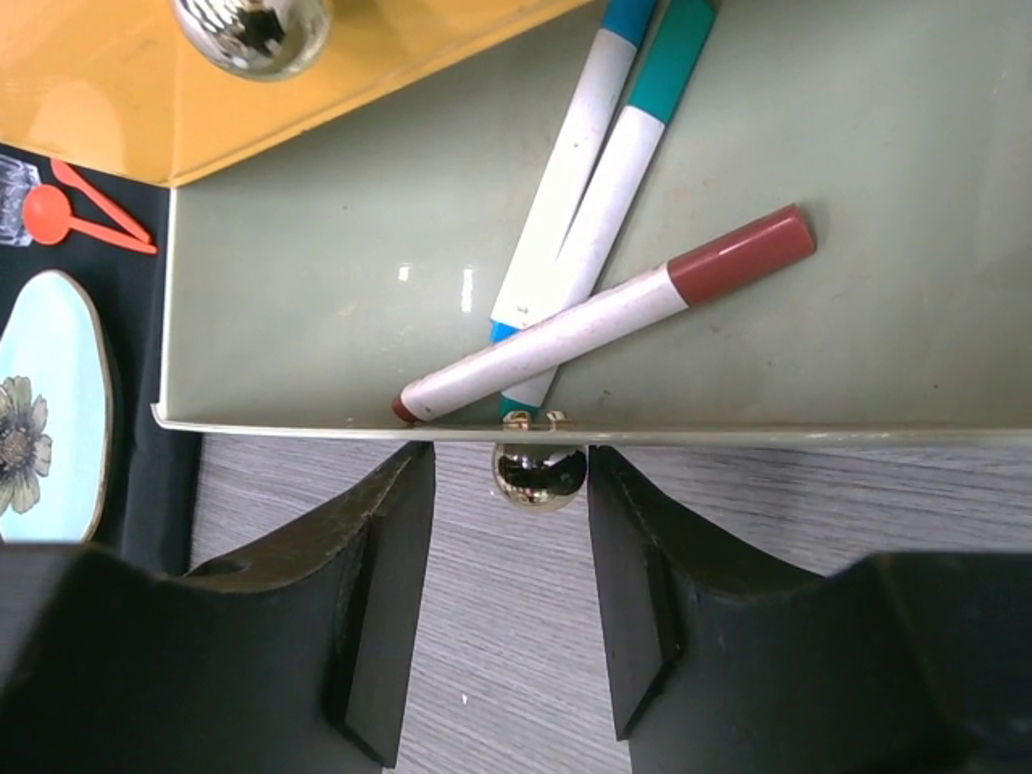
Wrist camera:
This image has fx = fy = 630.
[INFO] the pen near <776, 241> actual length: 11.7 cm.
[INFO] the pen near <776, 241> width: 1.2 cm.
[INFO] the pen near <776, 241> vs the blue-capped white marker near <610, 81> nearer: The pen.
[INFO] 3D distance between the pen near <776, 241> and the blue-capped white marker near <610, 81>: 7.1 cm.
